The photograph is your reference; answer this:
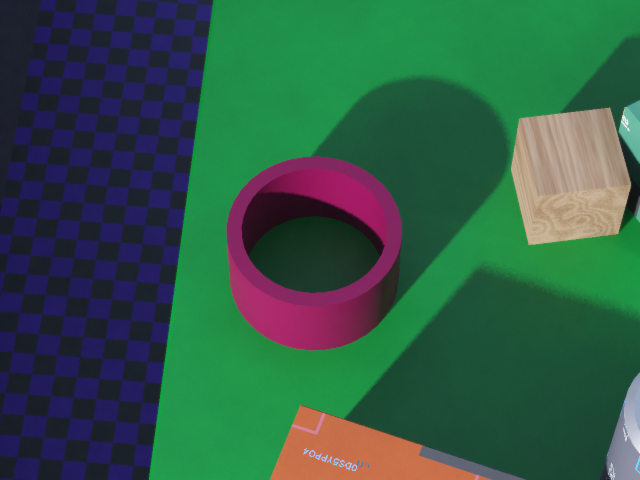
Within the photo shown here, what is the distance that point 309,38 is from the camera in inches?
43.53

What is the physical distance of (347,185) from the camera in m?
1.01

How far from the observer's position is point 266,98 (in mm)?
1083

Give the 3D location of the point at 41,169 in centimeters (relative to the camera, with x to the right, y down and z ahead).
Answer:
(-31.8, -8.0, 214.4)

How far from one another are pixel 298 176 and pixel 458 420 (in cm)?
15.5

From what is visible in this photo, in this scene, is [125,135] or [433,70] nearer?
[433,70]

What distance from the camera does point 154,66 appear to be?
2.22m

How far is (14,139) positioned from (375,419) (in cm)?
126.5

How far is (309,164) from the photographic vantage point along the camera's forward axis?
1002 mm

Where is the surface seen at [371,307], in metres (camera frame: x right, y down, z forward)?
(0.027, 0.035, 0.982)

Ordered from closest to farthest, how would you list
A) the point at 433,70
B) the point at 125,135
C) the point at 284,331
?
1. the point at 284,331
2. the point at 433,70
3. the point at 125,135

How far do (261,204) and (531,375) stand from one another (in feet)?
0.56

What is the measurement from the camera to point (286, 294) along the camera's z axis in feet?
3.15

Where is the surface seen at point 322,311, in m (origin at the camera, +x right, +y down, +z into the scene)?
(0.001, 0.037, 0.962)

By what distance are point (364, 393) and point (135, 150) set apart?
1210 mm

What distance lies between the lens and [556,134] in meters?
1.01

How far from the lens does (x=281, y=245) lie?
3.386 feet

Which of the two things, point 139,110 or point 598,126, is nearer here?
point 598,126

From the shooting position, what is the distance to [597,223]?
102.4cm

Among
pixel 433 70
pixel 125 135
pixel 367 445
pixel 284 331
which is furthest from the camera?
pixel 125 135

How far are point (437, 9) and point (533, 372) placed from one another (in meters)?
0.25

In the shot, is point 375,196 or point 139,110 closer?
point 375,196
